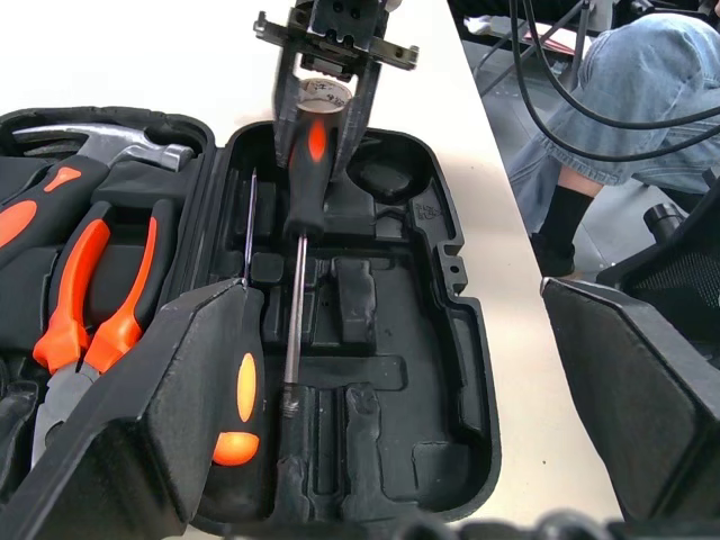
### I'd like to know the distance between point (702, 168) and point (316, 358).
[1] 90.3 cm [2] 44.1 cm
[1] 90.3 cm

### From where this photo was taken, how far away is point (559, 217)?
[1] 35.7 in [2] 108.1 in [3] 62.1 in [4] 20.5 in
[1] 35.7 in

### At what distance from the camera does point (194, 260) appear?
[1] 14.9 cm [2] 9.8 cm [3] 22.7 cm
[3] 22.7 cm

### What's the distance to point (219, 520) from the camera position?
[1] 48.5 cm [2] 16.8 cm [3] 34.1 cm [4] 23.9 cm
[2] 16.8 cm

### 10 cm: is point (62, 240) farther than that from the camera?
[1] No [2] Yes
[2] Yes

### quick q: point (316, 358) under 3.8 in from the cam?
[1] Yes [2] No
[2] No

